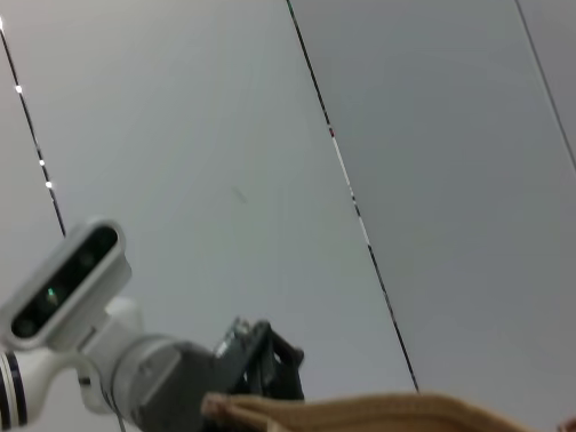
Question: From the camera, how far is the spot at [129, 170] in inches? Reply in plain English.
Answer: Looking through the camera, the spot at [129, 170] is about 36.3 in away.

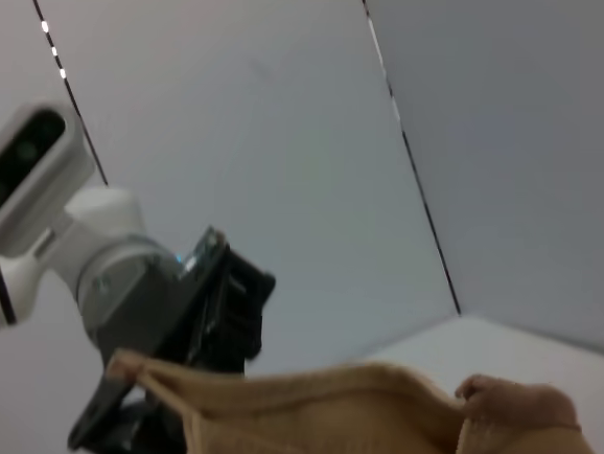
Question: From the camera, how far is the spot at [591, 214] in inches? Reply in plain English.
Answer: Looking through the camera, the spot at [591, 214] is about 25.3 in away.

